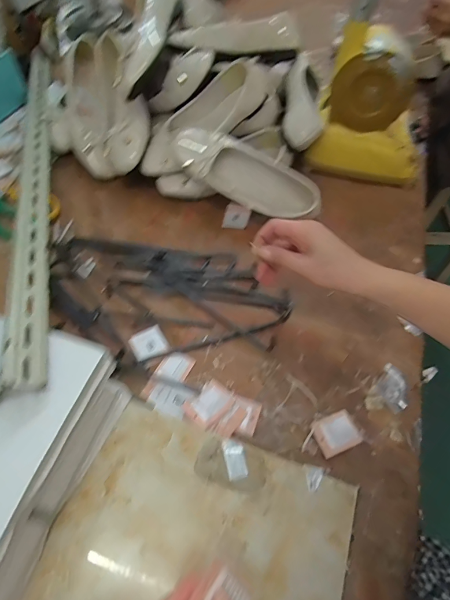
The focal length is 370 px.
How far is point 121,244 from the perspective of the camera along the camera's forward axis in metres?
0.582

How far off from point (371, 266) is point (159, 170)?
0.381m

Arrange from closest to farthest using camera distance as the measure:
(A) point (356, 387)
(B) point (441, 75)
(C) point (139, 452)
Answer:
1. (C) point (139, 452)
2. (A) point (356, 387)
3. (B) point (441, 75)

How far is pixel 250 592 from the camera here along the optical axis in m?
0.335

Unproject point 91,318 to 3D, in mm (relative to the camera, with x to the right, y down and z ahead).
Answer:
(-175, 24, 489)

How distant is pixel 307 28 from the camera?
44.42 inches

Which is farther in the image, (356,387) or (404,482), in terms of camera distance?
(356,387)

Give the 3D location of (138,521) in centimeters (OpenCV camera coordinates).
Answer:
(-8.4, 21.6, 36.5)

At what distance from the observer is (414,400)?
1.496 feet

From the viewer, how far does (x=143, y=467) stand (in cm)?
39.2

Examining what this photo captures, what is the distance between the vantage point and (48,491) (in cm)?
33.3

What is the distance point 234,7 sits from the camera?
112.2cm

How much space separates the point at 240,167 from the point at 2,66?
1.628ft

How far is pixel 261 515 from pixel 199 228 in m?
0.432

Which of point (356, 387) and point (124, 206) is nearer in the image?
point (356, 387)

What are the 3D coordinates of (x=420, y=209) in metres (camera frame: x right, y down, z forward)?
(0.354, -0.164, 0.679)

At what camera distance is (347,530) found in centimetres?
37.0

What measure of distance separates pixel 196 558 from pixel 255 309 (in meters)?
0.290

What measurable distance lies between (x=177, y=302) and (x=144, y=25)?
0.423 metres

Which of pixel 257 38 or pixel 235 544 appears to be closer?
pixel 235 544

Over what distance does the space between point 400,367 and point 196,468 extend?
28.9cm

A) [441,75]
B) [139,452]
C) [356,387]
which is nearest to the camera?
[139,452]

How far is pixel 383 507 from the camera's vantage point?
0.389 metres
